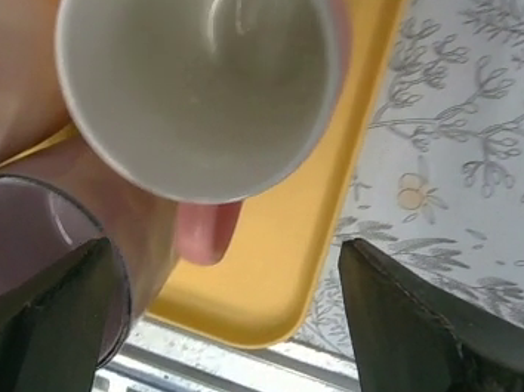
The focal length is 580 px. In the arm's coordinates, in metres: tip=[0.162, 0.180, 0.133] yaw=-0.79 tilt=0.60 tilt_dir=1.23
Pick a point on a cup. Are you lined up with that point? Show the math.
Cup: pixel (202, 28)
Going straight down, the gripper lands at: (308, 132)
Gap right in the picture ≈ -0.041 m
Gap up in the picture ≈ 0.047 m
Picture right, in the arm's axes = (cos(yaw), sin(yaw)) = (cos(-0.79), sin(-0.79)) = (0.704, -0.710)
Picture up, in the arm's axes = (-sin(yaw), cos(yaw)) = (0.710, 0.704)
Move = gap right × picture right + gap up × picture up = -0.041 × (0.704, -0.710) + 0.047 × (0.710, 0.704) = (0.005, 0.062) m
Goal = tip + move = (0.162, 0.180) + (0.005, 0.062) = (0.167, 0.242) m
Distance to move = √(0.005² + 0.062²) = 0.062 m
Lined up (within 0.02 m)? 0.062 ≥ 0.02, so no
